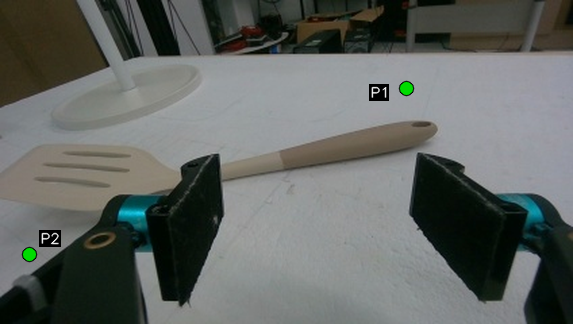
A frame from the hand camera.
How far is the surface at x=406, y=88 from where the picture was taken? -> ~30.6 centimeters
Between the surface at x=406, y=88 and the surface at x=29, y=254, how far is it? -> ~34.4 centimeters
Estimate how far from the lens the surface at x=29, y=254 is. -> ~19.2 centimeters
